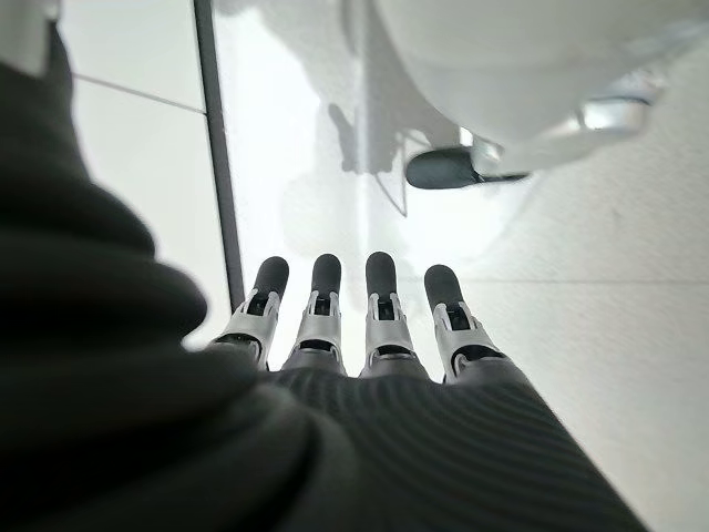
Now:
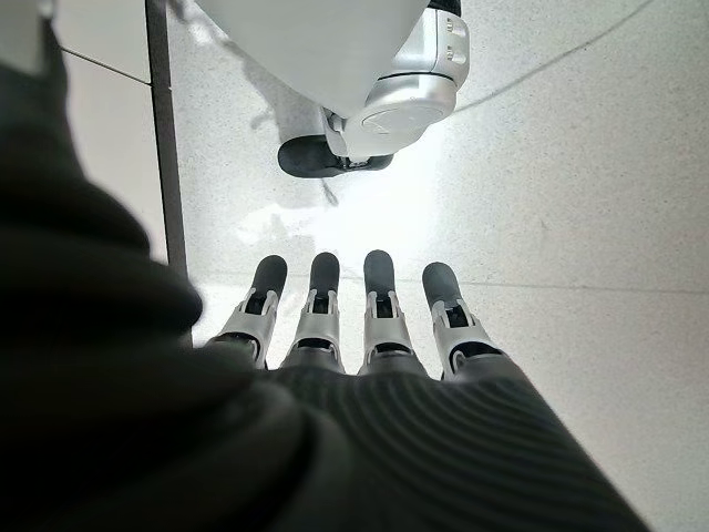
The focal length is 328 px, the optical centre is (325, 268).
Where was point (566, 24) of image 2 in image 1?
out of view
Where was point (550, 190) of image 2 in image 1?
[620, 173]
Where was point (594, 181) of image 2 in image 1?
[673, 160]
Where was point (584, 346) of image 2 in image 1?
[674, 348]
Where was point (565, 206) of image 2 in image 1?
[641, 190]
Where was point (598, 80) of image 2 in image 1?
out of view
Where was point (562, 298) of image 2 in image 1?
[644, 295]
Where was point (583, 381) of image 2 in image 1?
[674, 389]
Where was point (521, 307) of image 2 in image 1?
[594, 306]
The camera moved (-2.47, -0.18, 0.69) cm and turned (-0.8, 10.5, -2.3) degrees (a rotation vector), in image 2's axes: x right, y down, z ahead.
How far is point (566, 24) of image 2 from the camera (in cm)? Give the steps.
In image 1: out of view, so can't triangulate
Depth ≈ 49.0 cm
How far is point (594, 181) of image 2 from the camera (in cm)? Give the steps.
In image 1: (673, 160)
Lens distortion: too large to triangulate
Depth ≈ 54.3 cm
